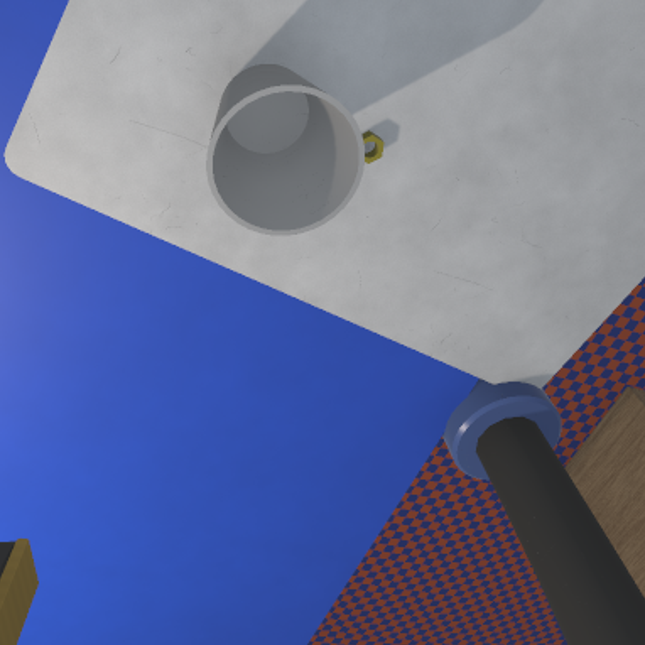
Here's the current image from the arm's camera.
Is the separation between the nut and the tool tip below 20 centimetres?
Nope.

gripper to point column 250, row 254: go left or go right?
Left.

Should the jaws be shifted right to match up with point column 215, row 242?
Nope.

Find the left/right offset of the cup relative to the tips of the gripper. Round it.
Left by 1 centimetre.

How far in front of the end effector tip, along its axis, is the cup? Round it.
Around 33 centimetres.

22 centimetres forward along the gripper axis — would that still leave it short of point column 250, row 254?
Yep.

Along the approach direction, how far is point column 215, row 242 past the fingertips? Round it.
Around 34 centimetres.

